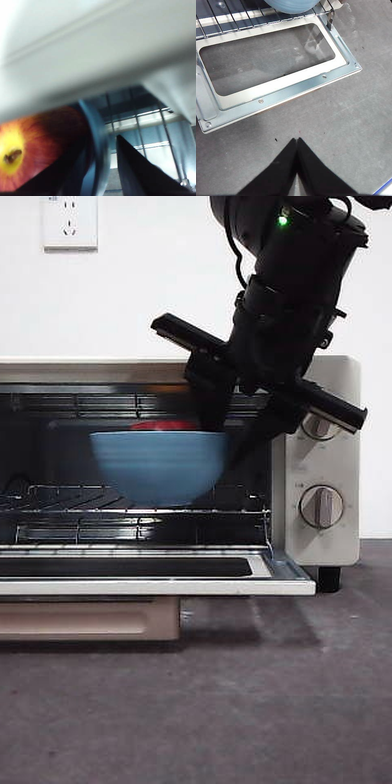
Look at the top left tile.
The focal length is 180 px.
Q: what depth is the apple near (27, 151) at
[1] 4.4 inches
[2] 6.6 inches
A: [1]
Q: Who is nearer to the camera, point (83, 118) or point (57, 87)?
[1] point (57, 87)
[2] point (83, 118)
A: [1]
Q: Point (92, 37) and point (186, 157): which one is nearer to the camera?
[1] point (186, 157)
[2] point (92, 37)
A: [2]
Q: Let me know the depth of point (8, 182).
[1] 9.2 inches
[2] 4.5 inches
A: [2]
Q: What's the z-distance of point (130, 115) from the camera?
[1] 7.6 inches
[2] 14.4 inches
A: [1]
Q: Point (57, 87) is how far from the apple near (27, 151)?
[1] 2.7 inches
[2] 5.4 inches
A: [1]
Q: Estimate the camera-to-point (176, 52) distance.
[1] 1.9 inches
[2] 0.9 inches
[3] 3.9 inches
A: [1]
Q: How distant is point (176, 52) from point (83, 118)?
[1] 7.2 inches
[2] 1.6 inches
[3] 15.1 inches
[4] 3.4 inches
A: [4]
